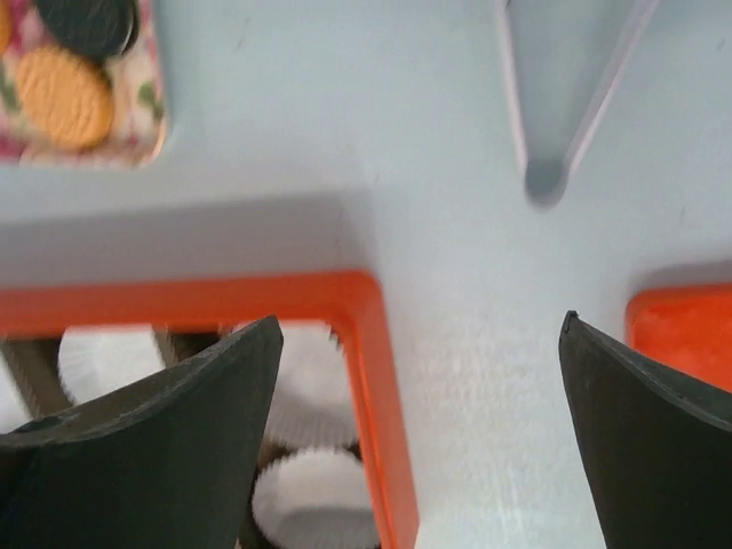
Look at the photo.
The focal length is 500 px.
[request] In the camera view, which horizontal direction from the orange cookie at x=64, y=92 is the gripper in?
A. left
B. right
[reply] B.
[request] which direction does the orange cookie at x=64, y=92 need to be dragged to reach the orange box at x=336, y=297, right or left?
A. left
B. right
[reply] B.
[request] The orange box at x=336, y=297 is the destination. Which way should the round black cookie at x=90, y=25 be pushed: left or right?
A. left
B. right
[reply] B.
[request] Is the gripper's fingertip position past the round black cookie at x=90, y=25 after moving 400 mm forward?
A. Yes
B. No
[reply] A.
